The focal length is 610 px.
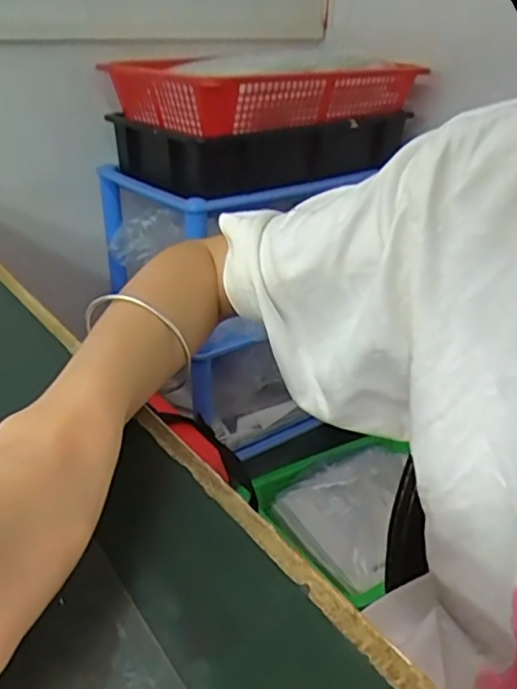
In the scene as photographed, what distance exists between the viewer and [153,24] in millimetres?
952

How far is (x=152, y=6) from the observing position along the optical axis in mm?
941

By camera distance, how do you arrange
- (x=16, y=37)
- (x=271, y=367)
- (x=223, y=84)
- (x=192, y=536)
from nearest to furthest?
(x=192, y=536) < (x=223, y=84) < (x=16, y=37) < (x=271, y=367)

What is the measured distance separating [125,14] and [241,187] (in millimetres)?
342

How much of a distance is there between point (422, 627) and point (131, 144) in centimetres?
70.1

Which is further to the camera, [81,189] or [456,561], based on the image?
[81,189]

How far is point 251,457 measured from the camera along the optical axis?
1000 millimetres

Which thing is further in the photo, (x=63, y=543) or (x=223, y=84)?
(x=223, y=84)

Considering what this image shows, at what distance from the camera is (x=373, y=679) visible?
0.18 metres

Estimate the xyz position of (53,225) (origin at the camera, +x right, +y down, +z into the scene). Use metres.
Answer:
(-0.380, -0.220, 1.107)

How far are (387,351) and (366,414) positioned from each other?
0.198 feet

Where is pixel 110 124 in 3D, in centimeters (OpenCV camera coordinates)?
(-21.5, -31.9, 87.5)

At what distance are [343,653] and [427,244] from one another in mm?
160

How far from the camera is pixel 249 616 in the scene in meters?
0.20

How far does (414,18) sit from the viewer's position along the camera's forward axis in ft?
2.95

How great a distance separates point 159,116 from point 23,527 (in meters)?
0.72

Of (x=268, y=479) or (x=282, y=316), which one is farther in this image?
(x=268, y=479)

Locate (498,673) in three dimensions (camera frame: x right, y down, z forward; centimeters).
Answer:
(11.7, 16.0, 29.8)

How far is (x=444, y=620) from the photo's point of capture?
328 mm

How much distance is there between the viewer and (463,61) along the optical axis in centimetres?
86.2

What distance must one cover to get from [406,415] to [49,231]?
92.8 centimetres

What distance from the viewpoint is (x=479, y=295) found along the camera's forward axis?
0.26 m

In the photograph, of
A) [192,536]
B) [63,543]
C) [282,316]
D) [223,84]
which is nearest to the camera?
[63,543]
